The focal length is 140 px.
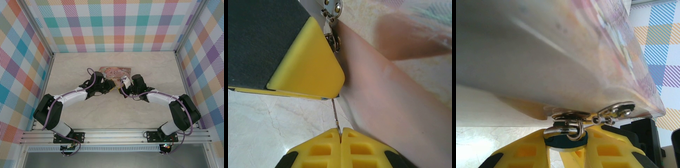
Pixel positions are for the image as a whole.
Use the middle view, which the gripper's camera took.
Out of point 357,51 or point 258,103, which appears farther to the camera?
point 258,103

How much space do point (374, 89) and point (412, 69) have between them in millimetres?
23

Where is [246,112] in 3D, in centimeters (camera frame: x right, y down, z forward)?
(-17.7, 5.4, 26.3)

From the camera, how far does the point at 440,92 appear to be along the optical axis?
41 millimetres

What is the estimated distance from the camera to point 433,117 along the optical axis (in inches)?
1.72

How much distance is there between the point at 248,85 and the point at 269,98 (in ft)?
0.789

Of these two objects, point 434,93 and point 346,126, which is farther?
point 346,126

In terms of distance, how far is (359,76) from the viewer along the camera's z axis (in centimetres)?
7.6

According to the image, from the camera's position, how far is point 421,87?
0.045 metres

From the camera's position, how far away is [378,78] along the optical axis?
0.063m

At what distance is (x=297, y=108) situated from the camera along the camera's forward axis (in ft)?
0.774

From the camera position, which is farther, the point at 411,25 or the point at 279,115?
the point at 279,115

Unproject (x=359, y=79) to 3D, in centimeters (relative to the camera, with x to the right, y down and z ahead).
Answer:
(1.2, -0.3, 7.7)

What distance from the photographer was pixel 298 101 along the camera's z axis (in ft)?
0.794

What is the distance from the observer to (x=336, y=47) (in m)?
0.094

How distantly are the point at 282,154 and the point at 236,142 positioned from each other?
0.329 ft

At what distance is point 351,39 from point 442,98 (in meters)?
0.051
